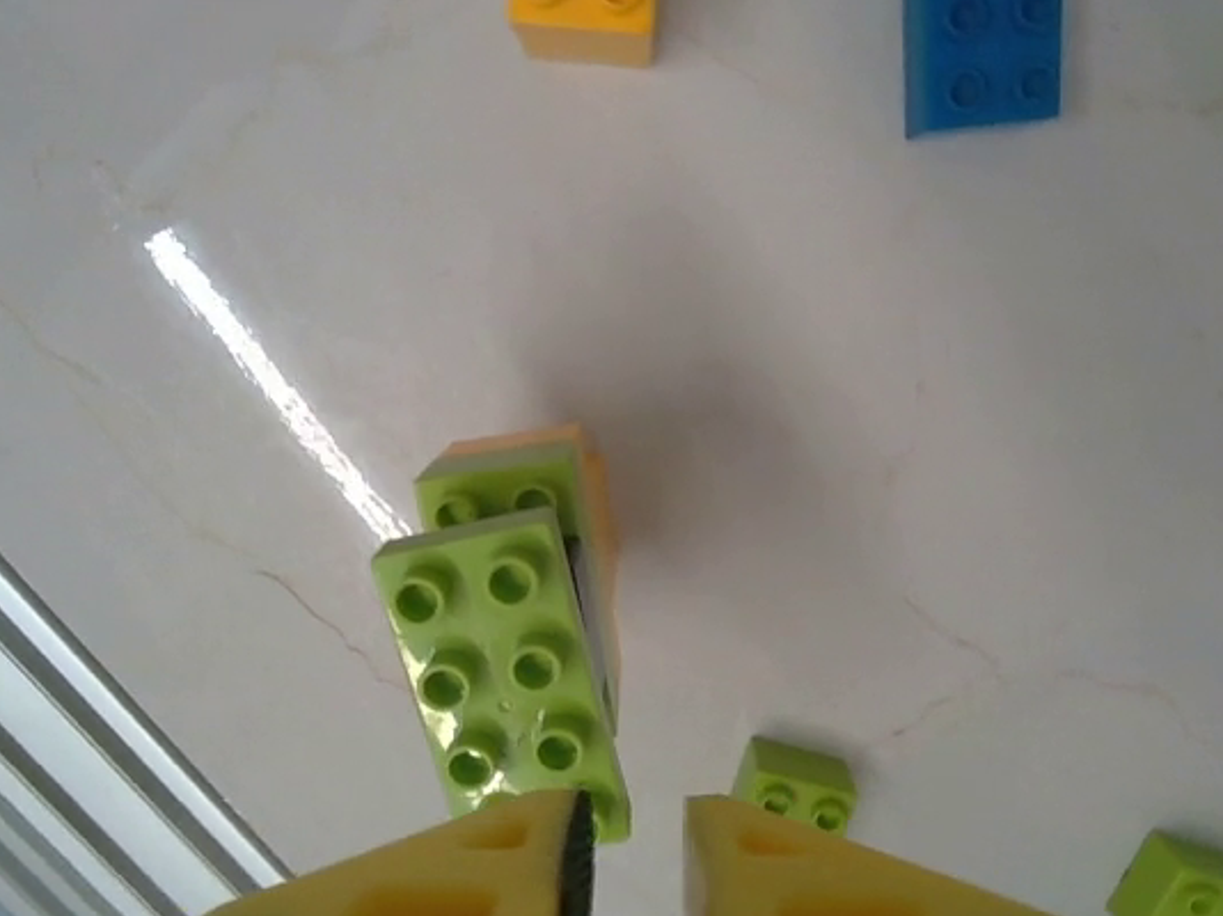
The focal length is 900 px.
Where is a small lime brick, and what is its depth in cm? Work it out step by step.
Location: (802, 784)
Endpoints: (743, 763), (855, 803)
Apparent span = √((855 - 743)² + (803 - 763)²) = 119 px
Actual span ≈ 3.4 cm
Distance = focal length · actual span / apparent span = 900 · 3.4 / 119 = 25.7 cm
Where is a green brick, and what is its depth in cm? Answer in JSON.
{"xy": [1189, 903], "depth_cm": 27.0}
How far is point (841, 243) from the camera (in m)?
0.239
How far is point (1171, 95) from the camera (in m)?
0.226
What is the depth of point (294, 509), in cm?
26.6
